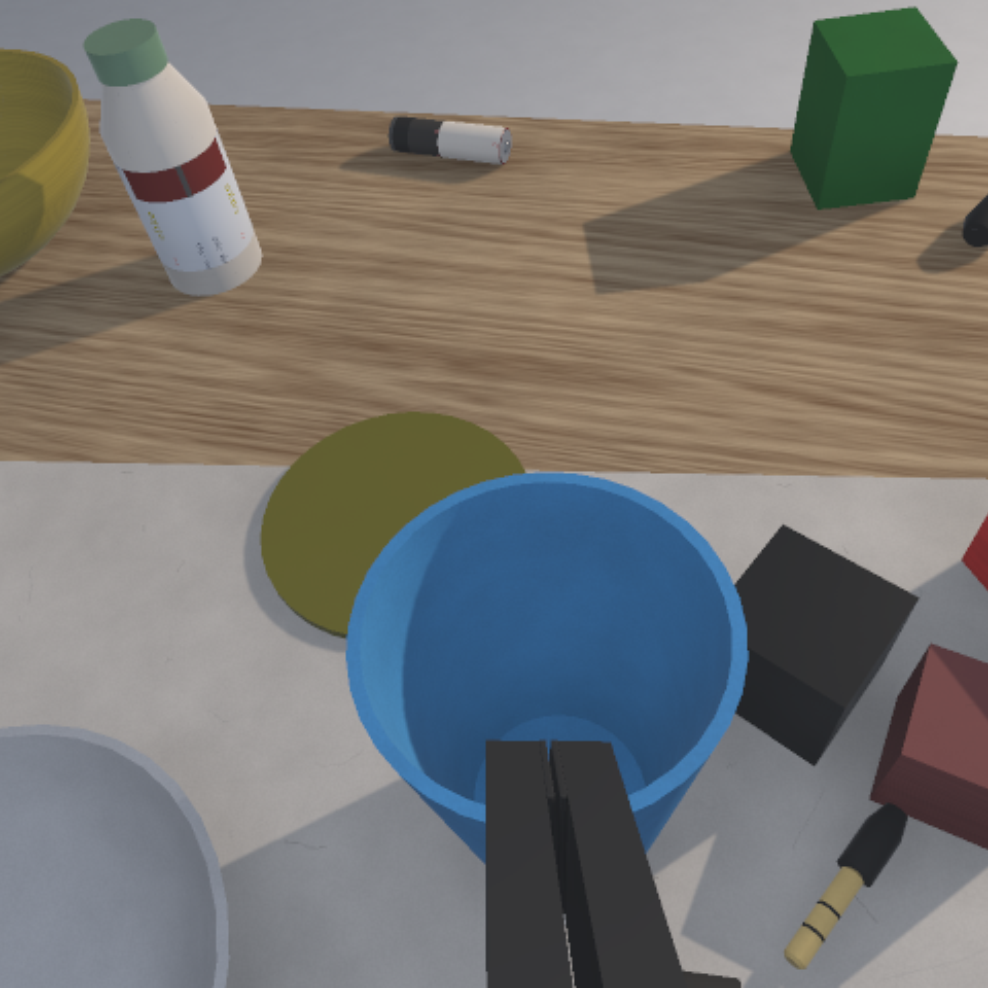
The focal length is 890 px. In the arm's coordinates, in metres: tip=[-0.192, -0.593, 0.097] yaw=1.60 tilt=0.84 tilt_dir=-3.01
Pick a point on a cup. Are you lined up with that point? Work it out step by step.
Cup: at (546, 641)
Where the gripper would land, going straight down: (571, 967)
Gap right in the image ≈ -0.002 m
Gap up in the image ≈ 0.075 m
Image right, in the arm's axes = (cos(yaw), sin(yaw)) = (cos(1.60), sin(1.60)) = (-0.029, 1.000)
Image up, in the arm's axes = (-sin(yaw), cos(yaw)) = (-1.000, -0.029)
Move = gap right * image right + gap up * image up = -0.002 * (-0.029, 1.000) + 0.075 * (-1.000, -0.029) = (-0.075, -0.004) m
New position = tip + move = (-0.192, -0.593) + (-0.075, -0.004) = (-0.267, -0.597) m
Distance to move = sqrt((-0.075)^2 + (-0.004)^2) = 0.075 m
Lined up (within 0.02 m)? 0.075 >= 0.02, so no
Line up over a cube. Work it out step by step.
Cube: at (812, 639)
Where the gripper would land, going straight down: (571, 967)
Gap right in the image ≈ 0.071 m
Gap up in the image ≈ 0.074 m
Image right, in the arm's axes = (cos(yaw), sin(yaw)) = (cos(1.60), sin(1.60)) = (-0.029, 1.000)
Image up, in the arm's axes = (-sin(yaw), cos(yaw)) = (-1.000, -0.029)
Move = gap right * image right + gap up * image up = 0.071 * (-0.029, 1.000) + 0.074 * (-1.000, -0.029) = (-0.076, 0.069) m
New position = tip + move = (-0.192, -0.593) + (-0.076, 0.069) = (-0.268, -0.524) m
Distance to move = sqrt((-0.076)^2 + 0.069^2) = 0.103 m
Lined up already (within 0.02 m)? 0.103 >= 0.02, so no
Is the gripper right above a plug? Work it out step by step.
Plug: at (849, 879)
Where the gripper would land, going straight down: (571, 967)
Gap right in the image ≈ 0.076 m
Gap up in the image ≈ 0.020 m
Image right, in the arm's axes = (cos(yaw), sin(yaw)) = (cos(1.60), sin(1.60)) = (-0.029, 1.000)
Image up, in the arm's axes = (-sin(yaw), cos(yaw)) = (-1.000, -0.029)
Move = gap right * image right + gap up * image up = 0.076 * (-0.029, 1.000) + 0.020 * (-1.000, -0.029) = (-0.022, 0.075) m
New position = tip + move = (-0.192, -0.593) + (-0.022, 0.075) = (-0.214, -0.518) m
Distance to move = sqrt((-0.022)^2 + 0.075^2) = 0.078 m
Lined up (within 0.02 m)? 0.078 >= 0.02, so no
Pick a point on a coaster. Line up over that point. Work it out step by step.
Coaster: at (365, 503)
Where the gripper would land, going straight down: (571, 967)
Gap right in the image ≈ -0.069 m
Gap up in the image ≈ 0.159 m
Image right, in the arm's axes = (cos(yaw), sin(yaw)) = (cos(1.60), sin(1.60)) = (-0.029, 1.000)
Image up, in the arm's axes = (-sin(yaw), cos(yaw)) = (-1.000, -0.029)
Move = gap right * image right + gap up * image up = -0.069 * (-0.029, 1.000) + 0.159 * (-1.000, -0.029) = (-0.157, -0.074) m
New position = tip + move = (-0.192, -0.593) + (-0.157, -0.074) = (-0.349, -0.667) m
Distance to move = sqrt((-0.157)^2 + (-0.074)^2) = 0.174 m
Lined up already (within 0.02 m)? 0.174 >= 0.02, so no
